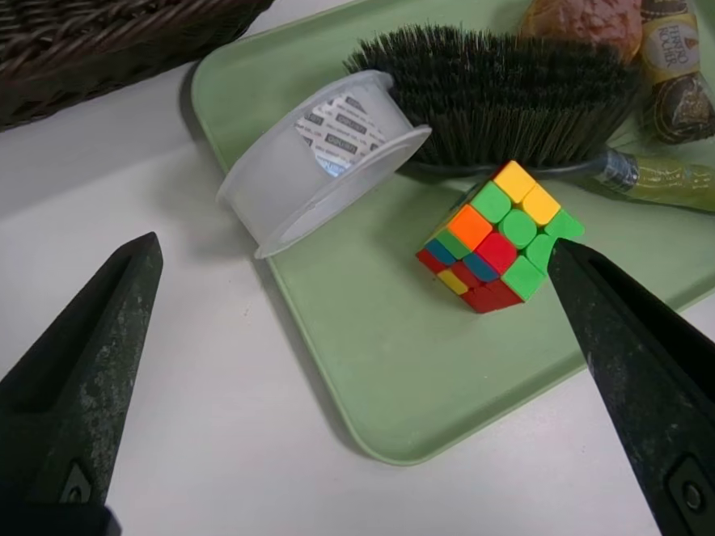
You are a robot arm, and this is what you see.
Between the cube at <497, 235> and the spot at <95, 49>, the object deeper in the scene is the cube at <497, 235>.
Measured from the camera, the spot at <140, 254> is 11 centimeters away.
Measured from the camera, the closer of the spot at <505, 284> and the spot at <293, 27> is the spot at <505, 284>.
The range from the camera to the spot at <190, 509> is 27 centimeters.
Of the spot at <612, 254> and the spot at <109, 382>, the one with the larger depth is the spot at <612, 254>.
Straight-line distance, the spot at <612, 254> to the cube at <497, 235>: 12 centimeters.
